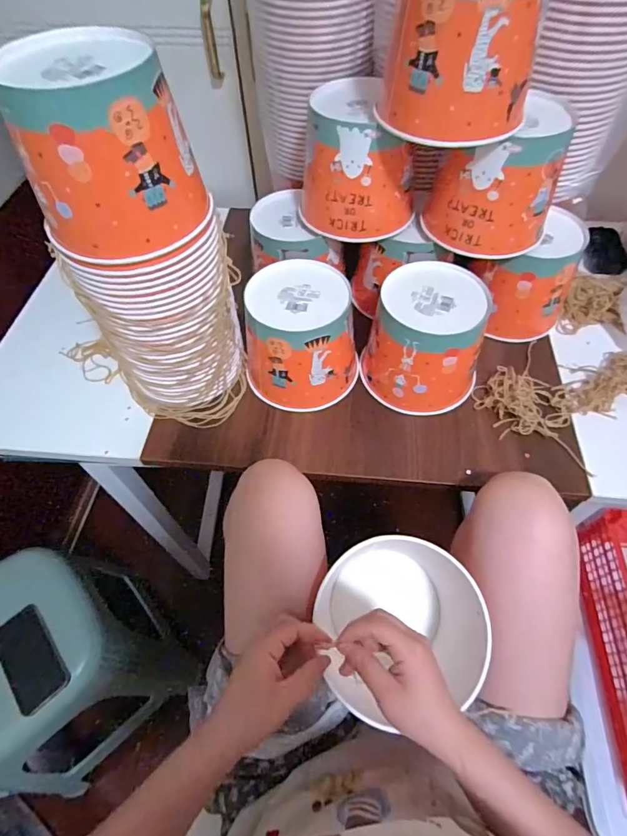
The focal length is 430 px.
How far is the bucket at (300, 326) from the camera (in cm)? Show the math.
Edge pixels: (300, 259), (300, 412)
Real span ≈ 20.5 cm
Apparent span = 412 - 259 = 153 px
Distance = focal length × real span / apparent span = 430 × 20.5 / 153 = 57.6 cm
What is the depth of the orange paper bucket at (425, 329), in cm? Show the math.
Edge pixels: (443, 262), (407, 414)
Real span ≈ 20.7 cm
Apparent span = √((443 - 407)² + (414 - 262)²) = 156 px
Distance = focal length × real span / apparent span = 430 × 20.7 / 156 = 57.1 cm
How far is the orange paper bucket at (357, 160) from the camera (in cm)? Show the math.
Edge pixels: (356, 77), (356, 243)
Real span ≈ 21.9 cm
Apparent span = 243 - 77 = 166 px
Distance = focal length × real span / apparent span = 430 × 21.9 / 166 = 56.7 cm
